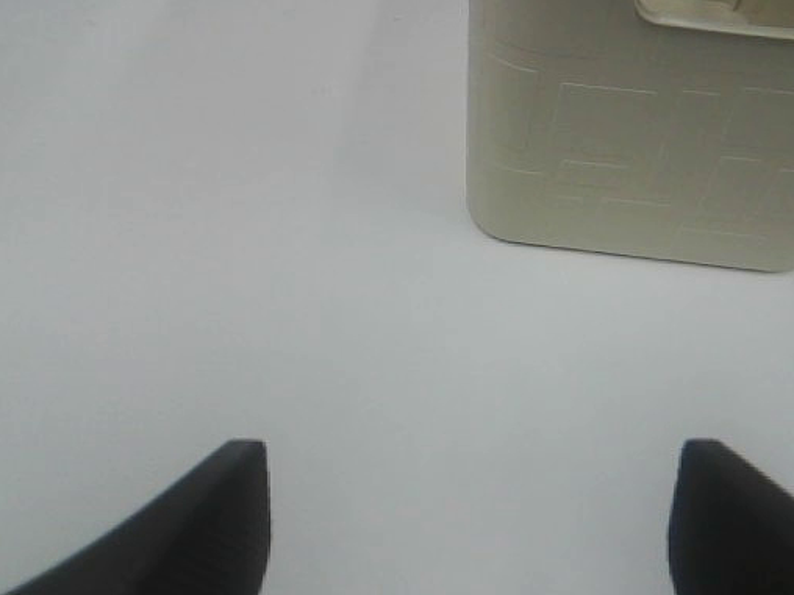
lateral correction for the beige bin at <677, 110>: Right: 103 mm.
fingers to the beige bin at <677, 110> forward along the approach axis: 274 mm.
